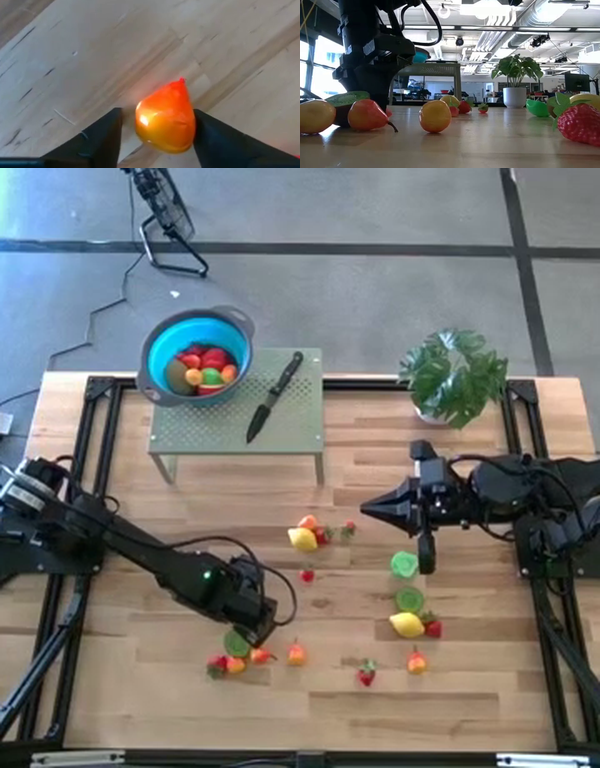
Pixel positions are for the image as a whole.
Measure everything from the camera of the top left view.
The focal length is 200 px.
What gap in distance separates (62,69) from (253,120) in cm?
11.5

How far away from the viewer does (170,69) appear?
106 millimetres

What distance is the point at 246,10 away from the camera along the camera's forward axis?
0.107 m

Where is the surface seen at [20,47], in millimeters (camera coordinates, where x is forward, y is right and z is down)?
(90, -63, -18)

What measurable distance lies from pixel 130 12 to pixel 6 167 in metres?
0.083

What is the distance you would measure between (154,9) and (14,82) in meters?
0.080

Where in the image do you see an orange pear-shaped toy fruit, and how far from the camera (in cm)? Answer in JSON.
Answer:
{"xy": [166, 119], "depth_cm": 8.6}

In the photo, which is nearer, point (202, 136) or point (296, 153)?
point (202, 136)

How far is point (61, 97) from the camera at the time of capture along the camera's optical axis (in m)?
0.099

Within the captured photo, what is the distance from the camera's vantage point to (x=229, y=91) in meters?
0.115

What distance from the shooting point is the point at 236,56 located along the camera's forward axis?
11.1 centimetres

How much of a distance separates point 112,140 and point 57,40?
0.055 metres

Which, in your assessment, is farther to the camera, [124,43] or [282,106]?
[282,106]

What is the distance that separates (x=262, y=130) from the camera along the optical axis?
0.410 feet

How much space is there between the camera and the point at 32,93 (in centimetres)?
9.6

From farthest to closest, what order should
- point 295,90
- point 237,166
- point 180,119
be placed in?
point 295,90
point 180,119
point 237,166

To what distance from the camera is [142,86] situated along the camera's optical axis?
0.346 feet

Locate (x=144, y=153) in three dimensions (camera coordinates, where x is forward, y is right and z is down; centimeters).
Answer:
(11.4, -0.3, 4.1)
